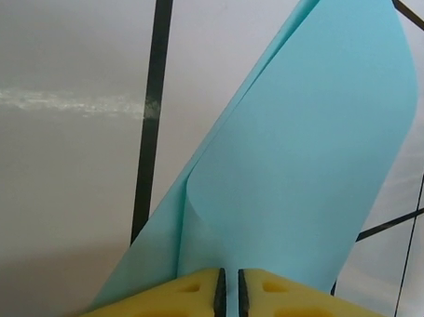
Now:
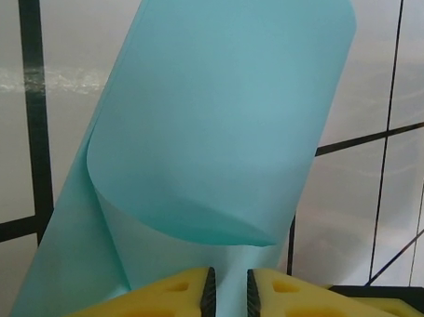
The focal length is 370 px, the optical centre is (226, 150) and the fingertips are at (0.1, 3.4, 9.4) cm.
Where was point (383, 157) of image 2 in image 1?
[411, 234]
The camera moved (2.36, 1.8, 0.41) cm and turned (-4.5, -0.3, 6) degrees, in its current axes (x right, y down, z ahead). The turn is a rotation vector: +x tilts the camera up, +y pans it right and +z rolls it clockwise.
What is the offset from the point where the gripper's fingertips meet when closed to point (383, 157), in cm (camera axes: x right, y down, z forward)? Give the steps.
Match in image 1: (411, 234)
Lens distortion: small
Corrected for the turn = (411, 234) rotated by (4.5, 0.3, -6) degrees = (417, 185)
Disparity in x = 417 - 383 = 34 px
Pixels from centre = 417 - 226 = 191 px
Depth = (focal length · move right - pixels from centre · move ahead) / disparity = (370 · 2.36 - 191 · 0.41) / 34 = (873.2 - 78.31) / 34 = 794.89 / 34 = 23.4 cm
Right of the camera = (x - centre x) · depth / focal length = (383 - 226) · 23.4 / 370 = 9.9 cm
Down from the camera = (y - centre y) · depth / focal length = (157 - 150) · 23.4 / 370 = 0.4 cm
Offset = (right, down, depth) - fingertips = (9.9, 0.4, 23.4) - (0.1, 3.4, 9.4) = (9.8, -3.0, 14.0) cm
Is that point where the fingertips would close? no
